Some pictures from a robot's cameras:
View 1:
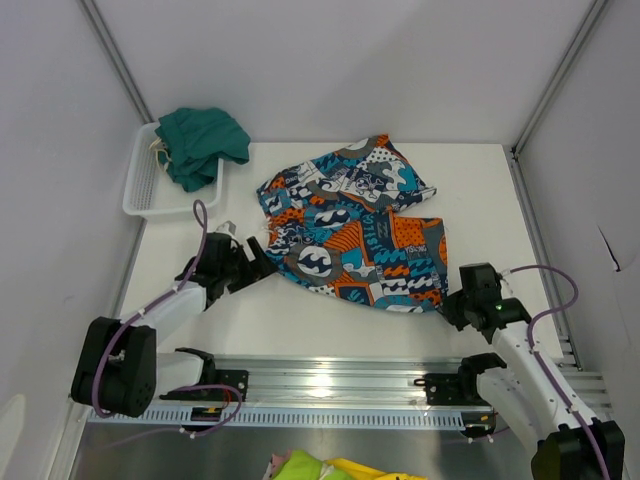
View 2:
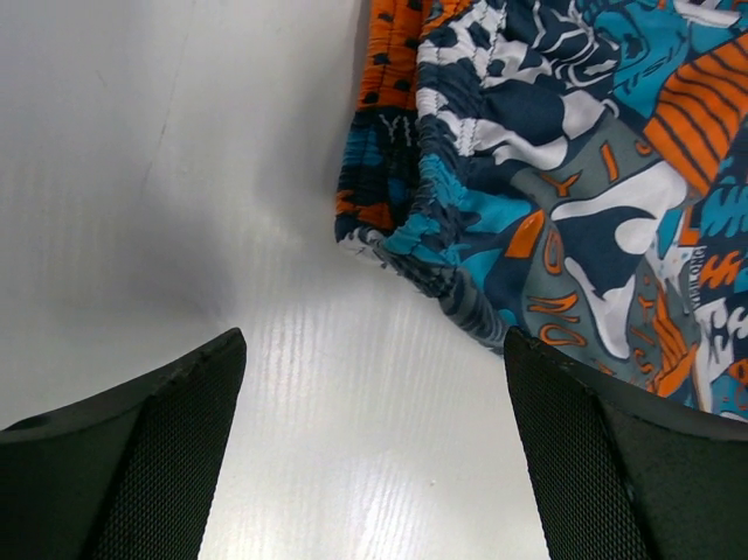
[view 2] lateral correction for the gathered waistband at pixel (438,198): right
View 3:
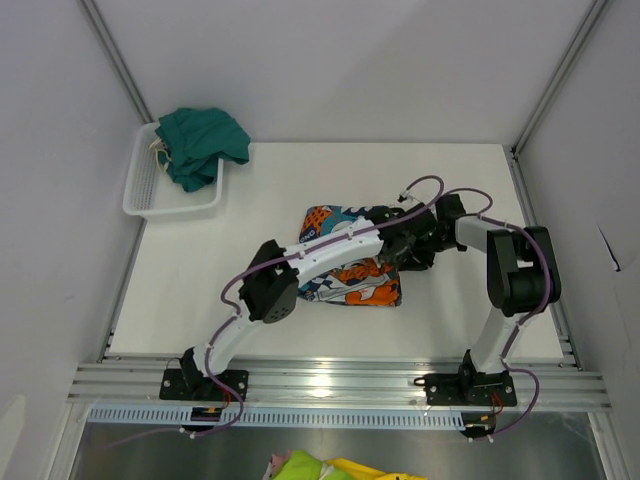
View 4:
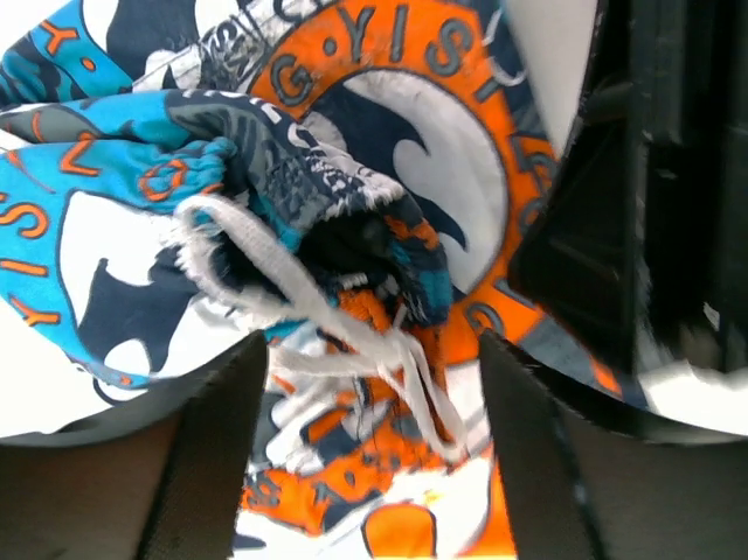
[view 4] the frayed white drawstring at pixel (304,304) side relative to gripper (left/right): left
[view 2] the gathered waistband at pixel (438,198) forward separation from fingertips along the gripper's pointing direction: 0.7 inches
